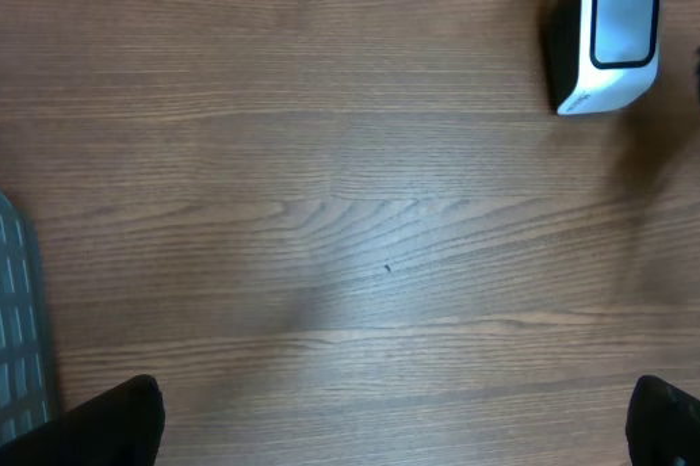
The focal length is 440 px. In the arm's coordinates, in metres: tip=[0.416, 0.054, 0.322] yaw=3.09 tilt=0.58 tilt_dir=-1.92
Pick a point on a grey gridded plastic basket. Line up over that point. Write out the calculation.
Grey gridded plastic basket: pixel (3, 384)
Going straight down, the gripper lands at: (317, 313)
Gap right in the picture ≈ -0.205 m
Gap up in the picture ≈ -0.041 m
Picture right, in the arm's axes = (cos(yaw), sin(yaw)) = (cos(3.09), sin(3.09)) = (-0.999, 0.052)
Picture up, in the arm's axes = (-sin(yaw), cos(yaw)) = (-0.052, -0.999)
Move = gap right × picture right + gap up × picture up = -0.205 × (-0.999, 0.052) + (-0.041) × (-0.052, -0.999) = (0.207, 0.030) m
Target = tip + move = (0.416, 0.054) + (0.207, 0.030) = (0.623, 0.084) m
Distance to move = √(0.207² + 0.030²) = 0.209 m
Lined up before moving (within 0.02 m)? 0.209 ≥ 0.02, so no
